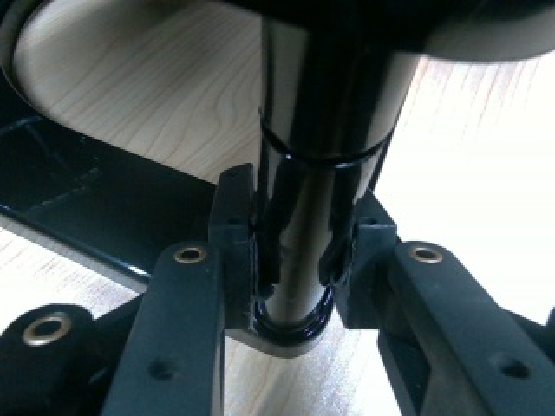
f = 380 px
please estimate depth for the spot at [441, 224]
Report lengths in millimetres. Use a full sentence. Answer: The spot at [441, 224] appears at a camera distance of 133 mm.
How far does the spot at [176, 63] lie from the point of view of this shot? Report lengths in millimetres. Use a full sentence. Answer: The spot at [176, 63] has a depth from the camera of 174 mm.
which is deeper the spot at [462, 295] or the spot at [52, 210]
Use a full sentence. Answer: Checking the spot at [462, 295] against the spot at [52, 210], the farther from the camera turns out to be the spot at [52, 210].
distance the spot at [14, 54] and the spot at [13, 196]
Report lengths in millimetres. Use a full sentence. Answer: distance from the spot at [14, 54] to the spot at [13, 196] is roughly 104 mm
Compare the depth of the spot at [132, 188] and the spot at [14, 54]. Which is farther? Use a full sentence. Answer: Of the two, the spot at [132, 188] and the spot at [14, 54], the farther is the spot at [14, 54].
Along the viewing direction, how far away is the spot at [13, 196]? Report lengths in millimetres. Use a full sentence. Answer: From the viewpoint of this photo, the spot at [13, 196] is 107 mm away.
